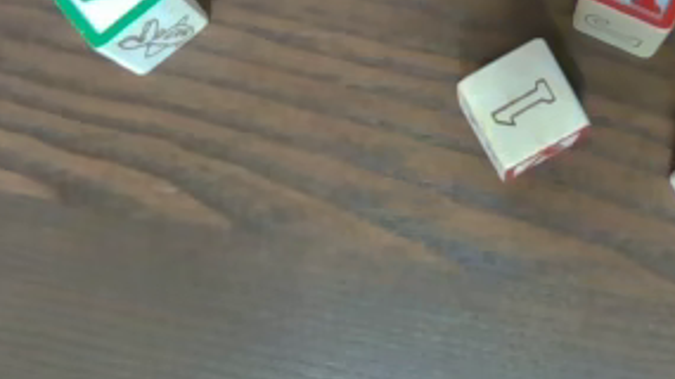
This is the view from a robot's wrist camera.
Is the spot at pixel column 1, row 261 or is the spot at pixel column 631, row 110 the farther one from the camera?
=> spot at pixel column 1, row 261
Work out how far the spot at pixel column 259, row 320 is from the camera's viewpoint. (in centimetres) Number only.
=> 26.4
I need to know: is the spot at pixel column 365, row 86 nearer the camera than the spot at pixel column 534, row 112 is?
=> Nope.
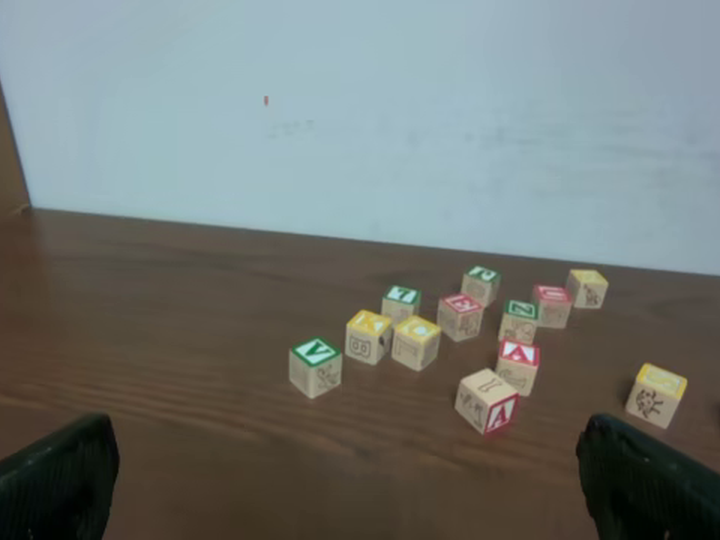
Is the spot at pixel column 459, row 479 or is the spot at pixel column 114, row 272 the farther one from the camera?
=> spot at pixel column 114, row 272
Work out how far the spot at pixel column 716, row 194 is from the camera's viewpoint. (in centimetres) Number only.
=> 56.7
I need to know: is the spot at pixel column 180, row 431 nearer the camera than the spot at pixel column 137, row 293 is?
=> Yep.
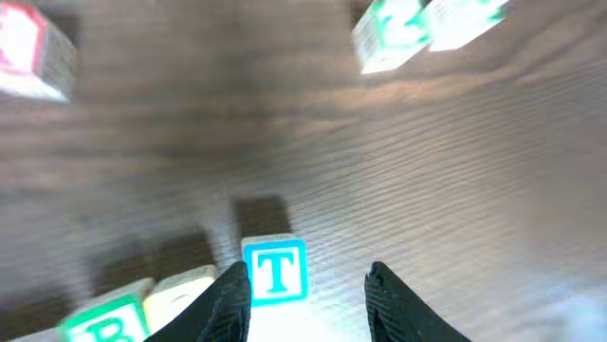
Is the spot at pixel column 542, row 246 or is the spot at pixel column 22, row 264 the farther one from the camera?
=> spot at pixel column 542, row 246
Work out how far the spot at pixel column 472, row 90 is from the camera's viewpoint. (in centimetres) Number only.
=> 22.6
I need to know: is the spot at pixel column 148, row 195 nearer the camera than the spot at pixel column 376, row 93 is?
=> Yep.
